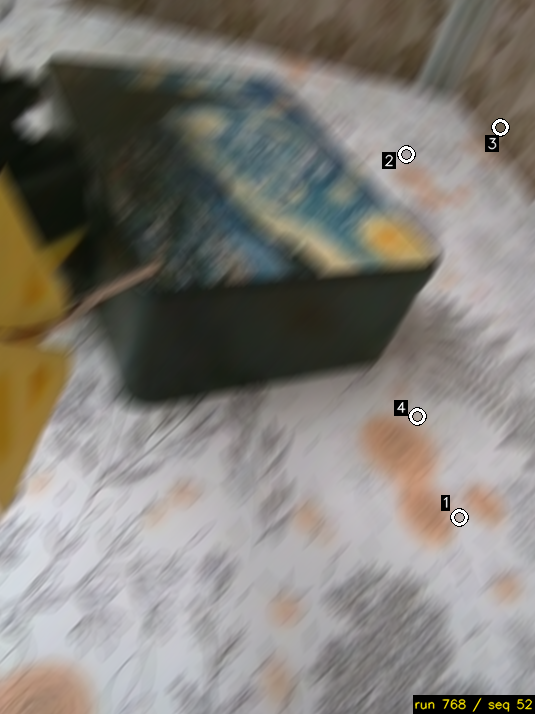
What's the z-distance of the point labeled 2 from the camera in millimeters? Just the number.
641
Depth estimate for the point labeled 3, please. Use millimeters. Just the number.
748
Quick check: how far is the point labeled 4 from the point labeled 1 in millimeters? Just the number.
67
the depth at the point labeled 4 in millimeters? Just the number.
360
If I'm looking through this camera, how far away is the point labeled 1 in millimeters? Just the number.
316
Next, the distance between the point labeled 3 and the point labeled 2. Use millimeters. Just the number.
201
